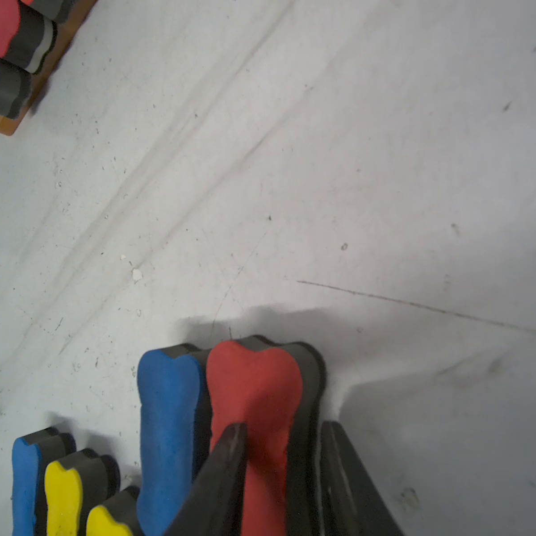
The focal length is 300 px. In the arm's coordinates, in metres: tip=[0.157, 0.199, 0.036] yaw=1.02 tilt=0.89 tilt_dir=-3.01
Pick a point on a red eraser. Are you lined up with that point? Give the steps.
Red eraser: at (253, 384)
Spot straight below the gripper: (285, 439)
Error right in the image: about -0.009 m
Error up in the image: about 0.015 m
Image right, in the arm's axes = (cos(yaw), sin(yaw)) = (cos(1.02), sin(1.02)) = (0.523, 0.852)
Image up, in the arm's axes = (-sin(yaw), cos(yaw)) = (-0.852, 0.523)
Move = error right * image right + error up * image up = -0.009 * (0.523, 0.852) + 0.015 * (-0.852, 0.523) = (-0.017, 0.000) m
Target = tip + move = (0.157, 0.199) + (-0.017, 0.000) = (0.140, 0.199) m
Distance to move = sqrt((-0.017)^2 + 0.000^2) = 0.017 m
Lined up (within 0.02 m)? 0.017 < 0.02, so yes
